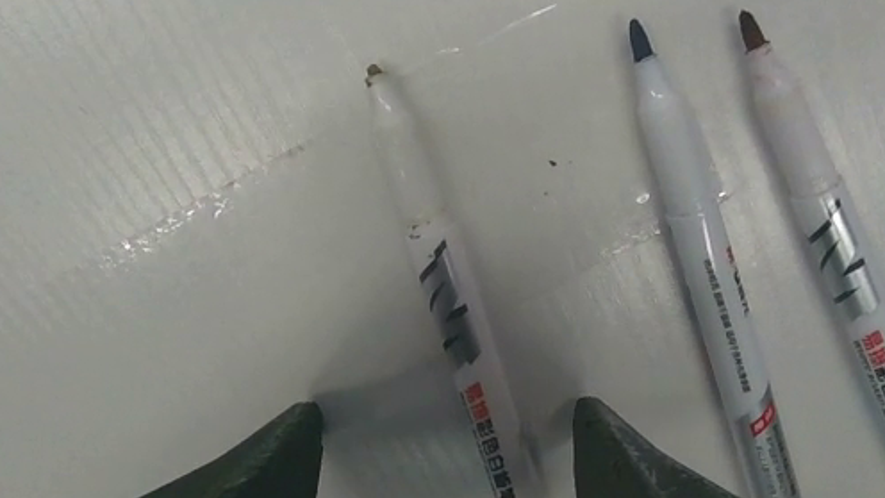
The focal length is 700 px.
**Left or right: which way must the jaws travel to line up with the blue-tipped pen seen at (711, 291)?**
Right

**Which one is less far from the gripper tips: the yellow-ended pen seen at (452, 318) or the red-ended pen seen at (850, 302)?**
The yellow-ended pen

